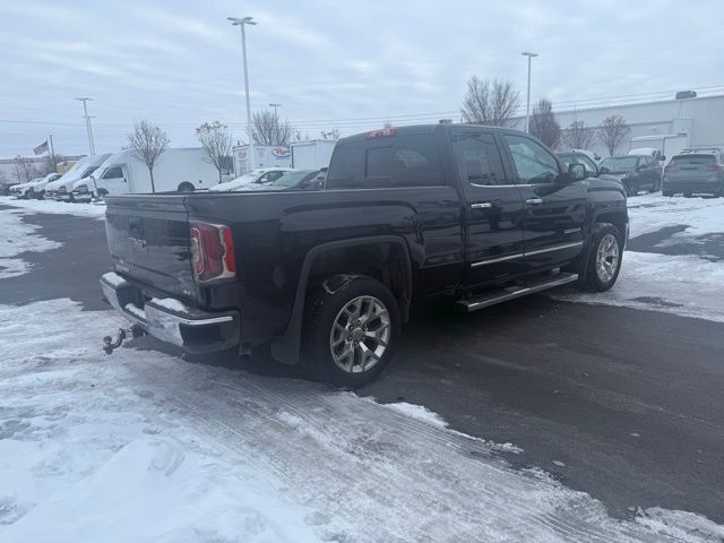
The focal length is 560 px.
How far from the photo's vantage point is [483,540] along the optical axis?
2662 millimetres

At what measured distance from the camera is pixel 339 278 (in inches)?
169

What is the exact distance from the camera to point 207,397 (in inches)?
170

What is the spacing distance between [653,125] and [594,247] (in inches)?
1885

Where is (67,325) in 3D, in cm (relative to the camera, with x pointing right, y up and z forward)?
(-336, -61, 642)

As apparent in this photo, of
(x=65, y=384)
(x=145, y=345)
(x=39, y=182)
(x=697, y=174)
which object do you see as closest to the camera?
(x=65, y=384)

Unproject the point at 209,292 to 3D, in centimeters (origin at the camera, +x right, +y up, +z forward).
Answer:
(-98, -14, 364)

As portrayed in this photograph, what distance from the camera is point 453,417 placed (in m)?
3.89

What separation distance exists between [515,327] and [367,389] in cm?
222

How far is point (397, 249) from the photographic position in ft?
15.1

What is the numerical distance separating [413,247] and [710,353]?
2836 mm

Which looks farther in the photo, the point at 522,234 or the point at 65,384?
the point at 522,234

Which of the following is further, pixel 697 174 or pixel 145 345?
pixel 697 174

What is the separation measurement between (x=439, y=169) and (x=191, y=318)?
2.66 m

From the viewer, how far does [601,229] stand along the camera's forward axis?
22.8ft

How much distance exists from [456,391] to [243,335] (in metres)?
1.69

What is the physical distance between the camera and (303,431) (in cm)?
372

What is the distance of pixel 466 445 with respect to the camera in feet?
11.6

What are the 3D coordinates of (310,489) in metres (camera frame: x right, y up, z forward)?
(-0.28, -1.18, 3.06)

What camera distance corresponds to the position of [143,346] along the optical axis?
556 centimetres

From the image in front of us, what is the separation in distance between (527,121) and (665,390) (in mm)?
34329

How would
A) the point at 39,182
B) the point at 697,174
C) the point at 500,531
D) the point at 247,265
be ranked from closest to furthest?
the point at 500,531
the point at 247,265
the point at 697,174
the point at 39,182

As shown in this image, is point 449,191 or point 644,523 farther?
point 449,191
